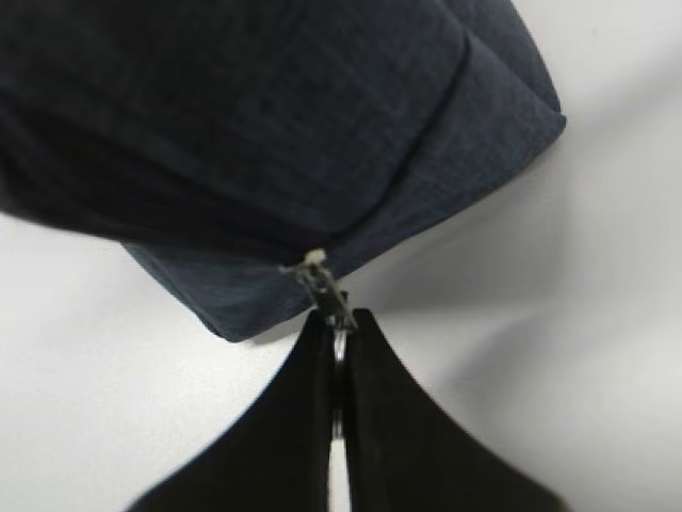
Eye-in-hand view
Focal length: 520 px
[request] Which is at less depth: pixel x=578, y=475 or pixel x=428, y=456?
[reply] pixel x=428, y=456
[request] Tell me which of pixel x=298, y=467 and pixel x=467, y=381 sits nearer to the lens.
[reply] pixel x=298, y=467
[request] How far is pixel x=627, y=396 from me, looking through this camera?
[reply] roughly 0.140 metres
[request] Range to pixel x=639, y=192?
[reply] roughly 0.153 metres
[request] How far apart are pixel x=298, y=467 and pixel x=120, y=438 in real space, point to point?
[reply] roughly 0.165 metres
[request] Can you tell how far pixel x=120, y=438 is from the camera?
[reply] roughly 0.199 metres
